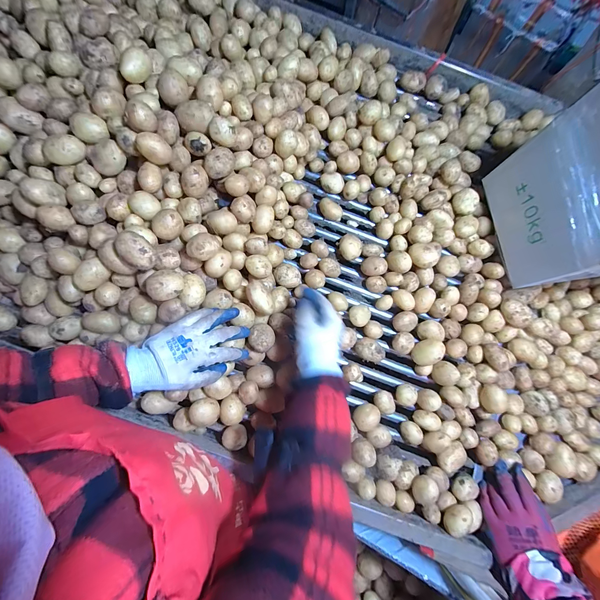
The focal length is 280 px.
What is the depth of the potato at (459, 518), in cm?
47.6
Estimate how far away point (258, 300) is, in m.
0.487
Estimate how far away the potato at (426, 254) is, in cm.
56.7
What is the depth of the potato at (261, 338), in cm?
50.7
